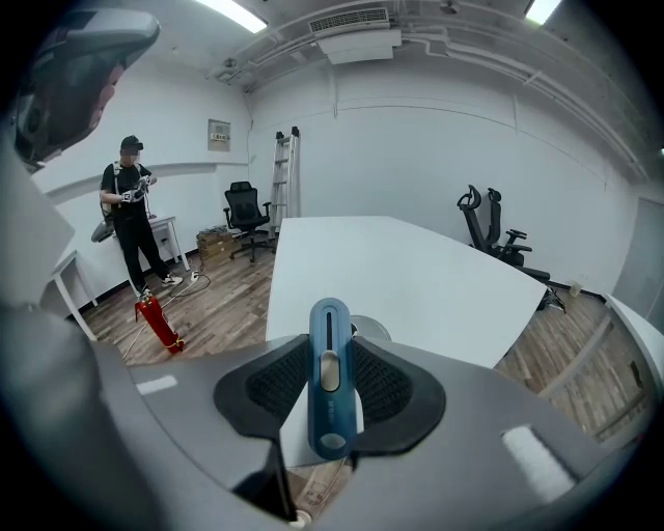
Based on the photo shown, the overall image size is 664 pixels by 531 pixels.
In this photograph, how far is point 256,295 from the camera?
3.301m

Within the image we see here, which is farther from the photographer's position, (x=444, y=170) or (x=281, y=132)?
(x=281, y=132)

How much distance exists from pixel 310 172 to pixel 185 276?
5.632m

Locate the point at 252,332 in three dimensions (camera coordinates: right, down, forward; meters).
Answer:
(-1.161, 1.116, 2.428)

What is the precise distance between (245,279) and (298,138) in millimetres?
5598

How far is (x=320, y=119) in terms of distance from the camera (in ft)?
15.690

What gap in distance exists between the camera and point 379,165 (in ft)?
15.520

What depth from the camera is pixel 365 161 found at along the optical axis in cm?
485.2

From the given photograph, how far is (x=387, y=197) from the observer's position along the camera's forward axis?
199.77 inches

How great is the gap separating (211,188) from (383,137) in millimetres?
6825

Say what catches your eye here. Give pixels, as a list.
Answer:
- utility knife [329, 383]

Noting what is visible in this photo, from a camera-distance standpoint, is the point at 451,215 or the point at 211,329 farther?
the point at 451,215

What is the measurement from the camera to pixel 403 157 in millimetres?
4298

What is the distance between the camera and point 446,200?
4.243m

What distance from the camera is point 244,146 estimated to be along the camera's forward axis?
616.7cm

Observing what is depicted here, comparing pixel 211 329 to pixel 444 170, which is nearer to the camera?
pixel 211 329

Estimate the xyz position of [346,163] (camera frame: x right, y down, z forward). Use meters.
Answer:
(0.803, -3.592, 5.152)

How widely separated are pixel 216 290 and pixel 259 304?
1310mm
